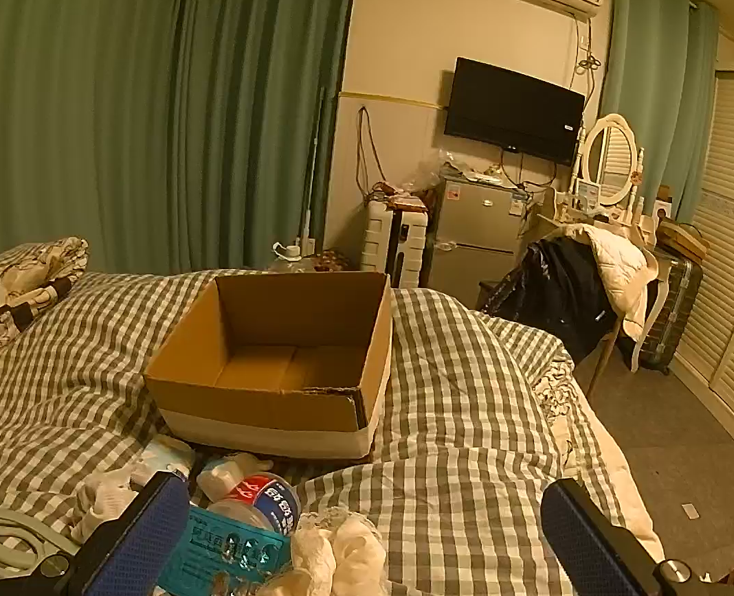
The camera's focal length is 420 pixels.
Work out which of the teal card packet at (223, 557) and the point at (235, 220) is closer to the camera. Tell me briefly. The teal card packet at (223, 557) is closer to the camera.
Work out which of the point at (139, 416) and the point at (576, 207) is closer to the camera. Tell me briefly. The point at (139, 416) is closer to the camera.
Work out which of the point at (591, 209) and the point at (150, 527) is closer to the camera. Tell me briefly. The point at (150, 527) is closer to the camera.
